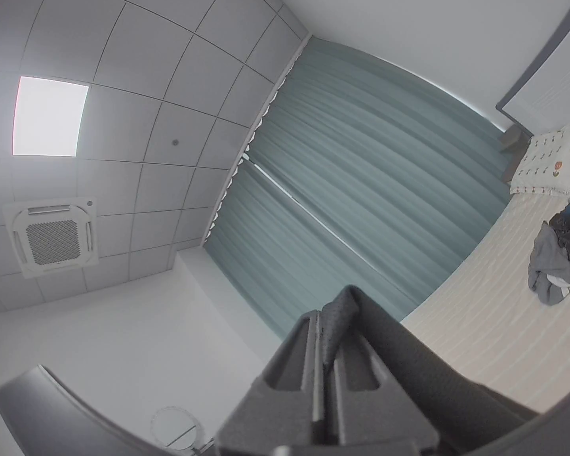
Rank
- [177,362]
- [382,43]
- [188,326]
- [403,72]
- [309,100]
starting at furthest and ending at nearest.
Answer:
1. [188,326]
2. [177,362]
3. [309,100]
4. [403,72]
5. [382,43]

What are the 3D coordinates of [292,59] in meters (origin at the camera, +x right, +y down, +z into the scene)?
(0.016, -1.927, 1.912)

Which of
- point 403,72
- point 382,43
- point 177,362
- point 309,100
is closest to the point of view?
point 382,43

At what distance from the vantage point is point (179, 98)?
1.52 meters

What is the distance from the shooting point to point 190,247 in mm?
3146

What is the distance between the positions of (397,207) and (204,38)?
2216 mm

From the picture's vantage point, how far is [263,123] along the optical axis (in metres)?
2.32

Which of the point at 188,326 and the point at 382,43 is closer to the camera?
the point at 382,43

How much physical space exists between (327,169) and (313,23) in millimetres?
1571

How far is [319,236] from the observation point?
211.3 cm

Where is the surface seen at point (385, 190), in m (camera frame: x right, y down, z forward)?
(0.892, -0.324, 1.668)

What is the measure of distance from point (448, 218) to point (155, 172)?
9.123 ft

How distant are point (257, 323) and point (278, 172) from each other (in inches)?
78.51

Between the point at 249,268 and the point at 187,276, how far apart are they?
96.3cm

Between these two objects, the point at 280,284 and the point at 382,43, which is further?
the point at 280,284

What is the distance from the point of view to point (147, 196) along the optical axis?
200.8cm

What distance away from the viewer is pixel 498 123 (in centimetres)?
96.1

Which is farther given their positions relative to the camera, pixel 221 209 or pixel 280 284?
pixel 221 209

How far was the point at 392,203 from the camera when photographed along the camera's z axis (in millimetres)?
1649

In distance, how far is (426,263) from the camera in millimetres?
1550

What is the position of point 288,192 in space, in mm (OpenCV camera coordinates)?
(36, -385, 2244)

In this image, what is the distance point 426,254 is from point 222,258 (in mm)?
2673

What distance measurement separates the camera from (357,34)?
1.26 metres
